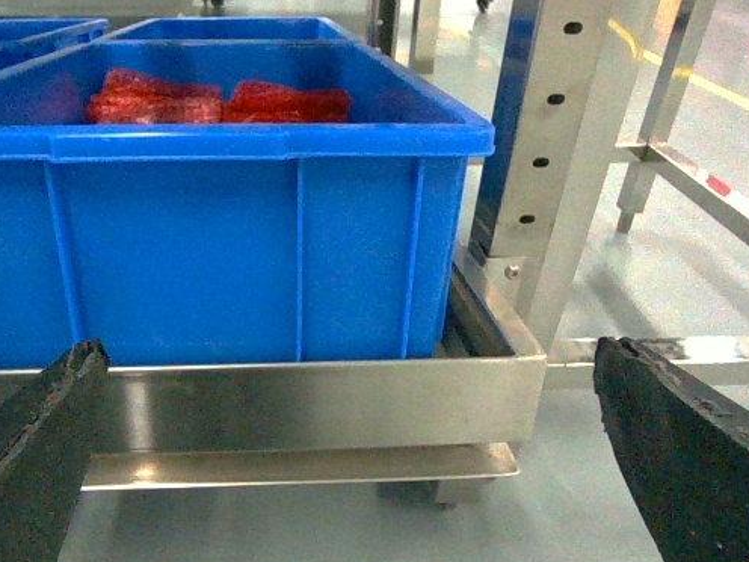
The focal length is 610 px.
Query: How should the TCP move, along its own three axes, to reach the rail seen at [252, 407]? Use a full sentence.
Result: In the end effector's own frame, reaching the rail seen at [252, 407] takes a move of 0.038 meters to the left, 0.224 meters down and 0.201 meters forward.
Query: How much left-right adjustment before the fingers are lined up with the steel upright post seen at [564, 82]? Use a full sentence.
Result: The lateral move that lines the hand up with the steel upright post seen at [564, 82] is 0.173 meters to the right.
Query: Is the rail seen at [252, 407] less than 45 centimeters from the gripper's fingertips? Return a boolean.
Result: True
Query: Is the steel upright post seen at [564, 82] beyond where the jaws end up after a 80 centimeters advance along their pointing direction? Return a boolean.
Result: False
